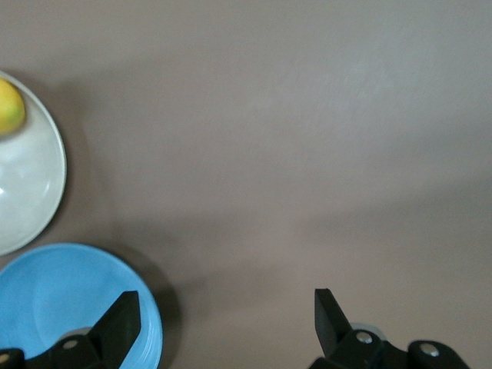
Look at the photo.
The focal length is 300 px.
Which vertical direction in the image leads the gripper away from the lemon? Down
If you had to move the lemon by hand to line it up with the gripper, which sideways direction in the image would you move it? Right
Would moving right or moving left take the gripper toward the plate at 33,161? Left
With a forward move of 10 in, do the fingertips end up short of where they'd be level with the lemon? No
